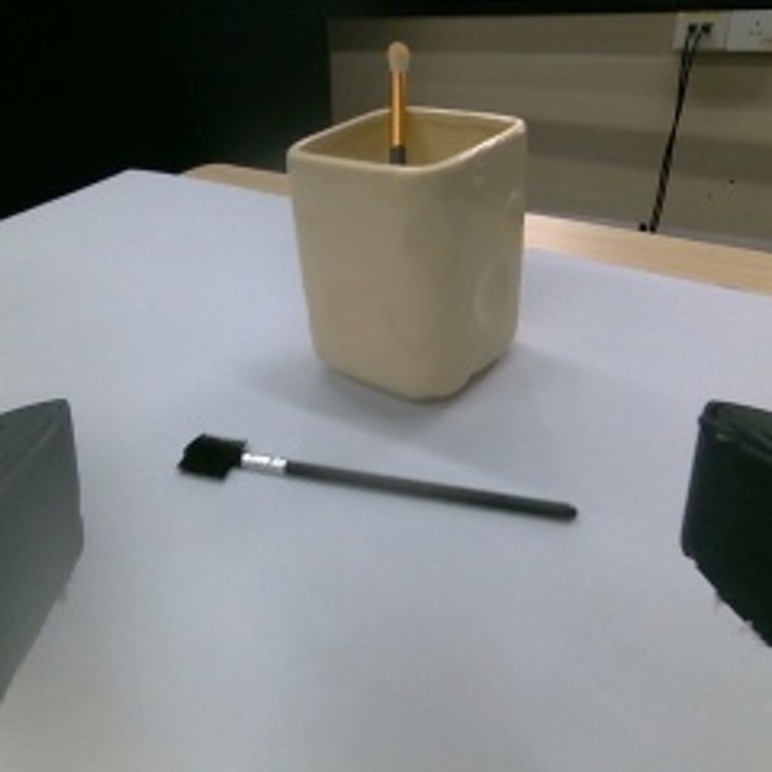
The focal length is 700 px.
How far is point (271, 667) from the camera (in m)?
0.217
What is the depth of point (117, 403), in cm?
35.0
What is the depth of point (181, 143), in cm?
118.6
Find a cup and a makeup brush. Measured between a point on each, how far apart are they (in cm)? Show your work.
Cup: pixel (410, 233), depth: about 26.6 cm
Makeup brush: pixel (400, 56), depth: about 32.2 cm
Gap across the image: about 9.5 cm
Depth gap = 32.2 - 26.6 = 5.6 cm
Straight-line distance = sqrt(gap across the image^2 + depth gap^2) = sqrt(9.5^2 + 5.6^2) = 11.0 cm
